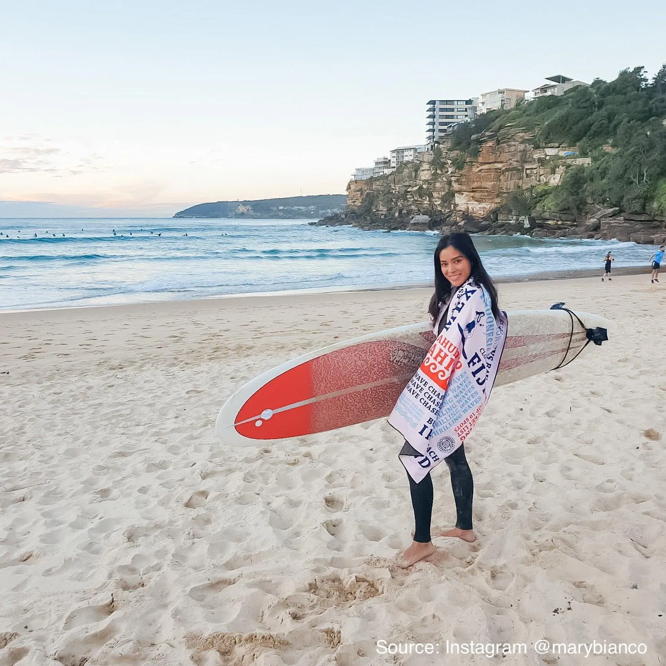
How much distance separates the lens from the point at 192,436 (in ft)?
13.1

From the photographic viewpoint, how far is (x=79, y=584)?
2.28 m

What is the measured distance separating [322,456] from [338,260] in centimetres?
2397

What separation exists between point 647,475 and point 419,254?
27839mm

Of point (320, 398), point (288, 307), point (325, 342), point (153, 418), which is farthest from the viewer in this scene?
point (288, 307)

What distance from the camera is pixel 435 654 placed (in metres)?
1.81

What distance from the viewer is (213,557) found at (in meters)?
2.48

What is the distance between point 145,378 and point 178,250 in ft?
99.0

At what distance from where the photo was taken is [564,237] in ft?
124

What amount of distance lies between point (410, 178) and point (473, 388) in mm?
61916

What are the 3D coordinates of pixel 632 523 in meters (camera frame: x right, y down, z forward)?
(1.49, 0.95, 2.58)

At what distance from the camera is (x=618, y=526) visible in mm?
2570

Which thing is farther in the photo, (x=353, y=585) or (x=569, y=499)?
(x=569, y=499)

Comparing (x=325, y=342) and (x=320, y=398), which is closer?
(x=320, y=398)

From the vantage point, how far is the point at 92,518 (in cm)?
285

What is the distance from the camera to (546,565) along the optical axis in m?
2.29

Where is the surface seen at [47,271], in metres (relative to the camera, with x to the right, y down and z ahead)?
(-11.75, -2.54, 21.33)

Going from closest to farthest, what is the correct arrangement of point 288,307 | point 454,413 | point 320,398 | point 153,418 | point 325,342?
point 454,413
point 320,398
point 153,418
point 325,342
point 288,307

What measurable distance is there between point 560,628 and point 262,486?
1812mm

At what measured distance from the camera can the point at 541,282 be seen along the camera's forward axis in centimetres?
1584

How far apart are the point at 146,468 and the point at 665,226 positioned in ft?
117

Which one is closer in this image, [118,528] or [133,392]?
[118,528]

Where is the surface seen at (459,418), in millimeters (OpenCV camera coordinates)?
(507, 343, 2072)
